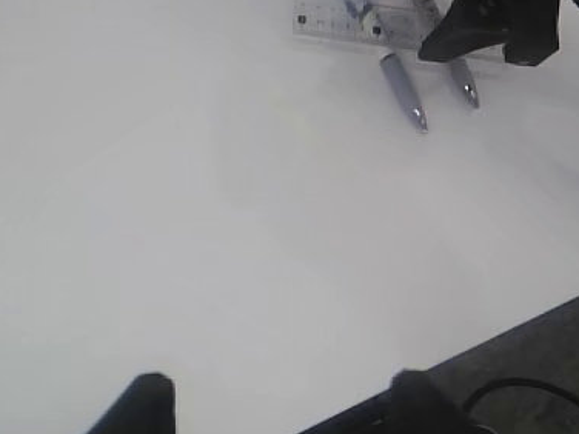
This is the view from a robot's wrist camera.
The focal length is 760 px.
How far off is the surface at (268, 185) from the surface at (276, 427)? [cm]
14.1 cm
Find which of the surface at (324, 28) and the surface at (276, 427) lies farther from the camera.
the surface at (324, 28)
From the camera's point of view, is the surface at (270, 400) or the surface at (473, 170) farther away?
the surface at (473, 170)
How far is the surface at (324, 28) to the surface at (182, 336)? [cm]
21.8 cm
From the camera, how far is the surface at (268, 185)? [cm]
45.8 cm
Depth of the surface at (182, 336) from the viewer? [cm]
42.2 cm
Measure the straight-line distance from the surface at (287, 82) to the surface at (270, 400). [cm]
19.6 cm
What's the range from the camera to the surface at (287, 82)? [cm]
47.8 cm
